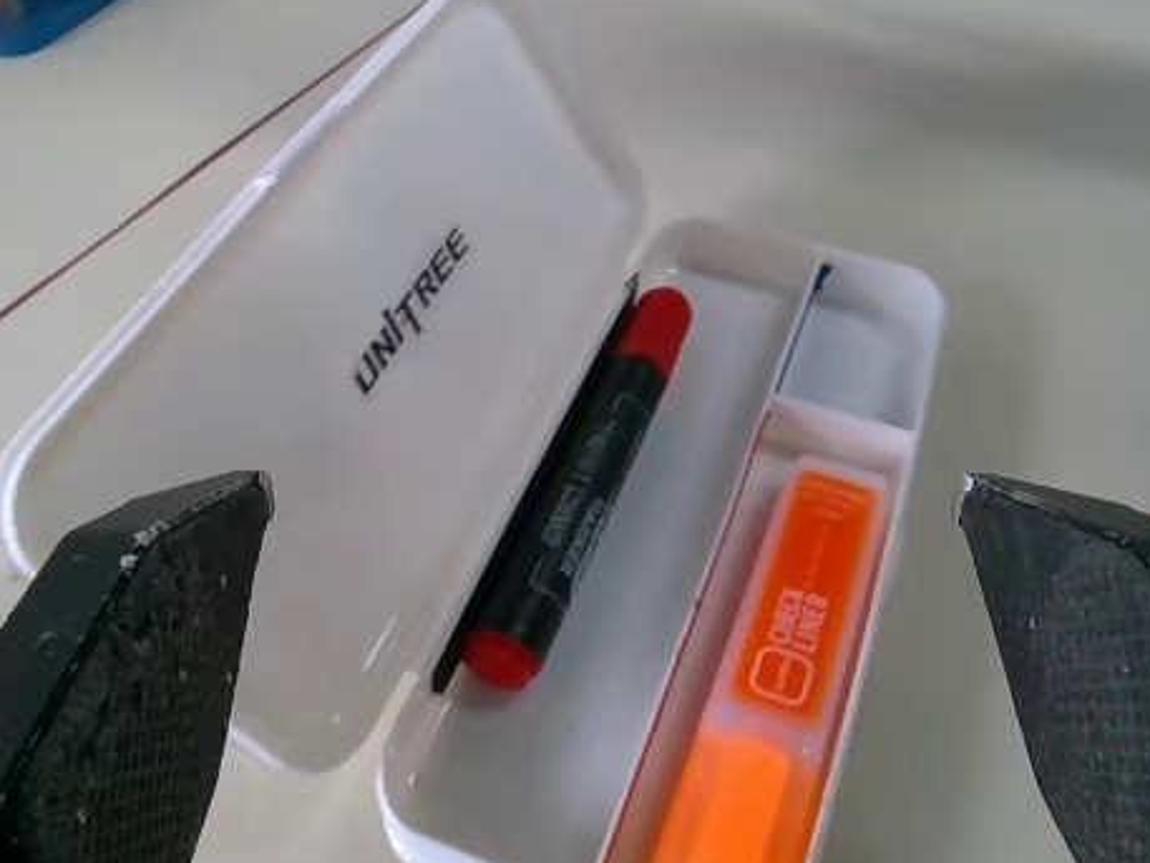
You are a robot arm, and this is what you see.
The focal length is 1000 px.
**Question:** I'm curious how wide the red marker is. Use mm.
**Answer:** About 16 mm.

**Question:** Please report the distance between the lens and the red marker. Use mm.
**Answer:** Roughly 210 mm from the viewpoint.

